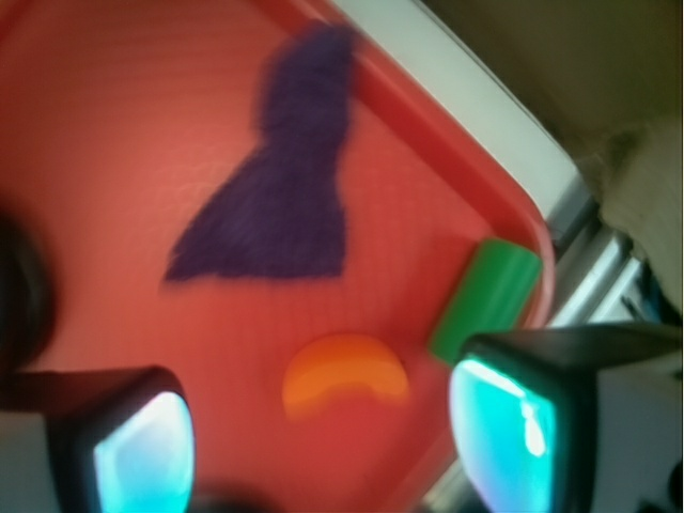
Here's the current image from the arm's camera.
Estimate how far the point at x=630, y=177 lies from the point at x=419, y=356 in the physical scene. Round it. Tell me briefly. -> About 16 cm apart.
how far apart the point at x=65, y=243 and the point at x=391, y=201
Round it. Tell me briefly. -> Approximately 15 cm.
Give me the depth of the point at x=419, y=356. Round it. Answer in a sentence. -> The point at x=419, y=356 sits about 18 cm away.
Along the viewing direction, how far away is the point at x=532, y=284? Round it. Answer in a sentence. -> That's 16 cm.
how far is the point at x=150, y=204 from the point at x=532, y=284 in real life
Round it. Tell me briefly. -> About 18 cm apart.
